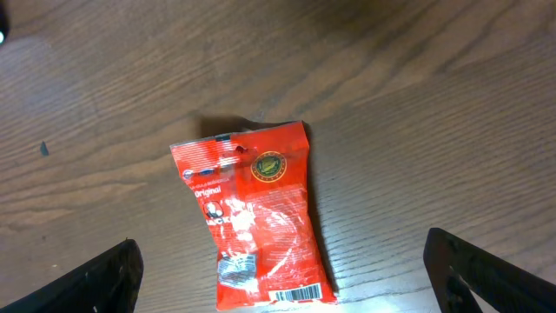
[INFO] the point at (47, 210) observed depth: 32.5 centimetres
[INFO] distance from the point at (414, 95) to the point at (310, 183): 11.1 centimetres
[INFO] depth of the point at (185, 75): 26.8 centimetres
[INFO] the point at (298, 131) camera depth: 24.3 centimetres
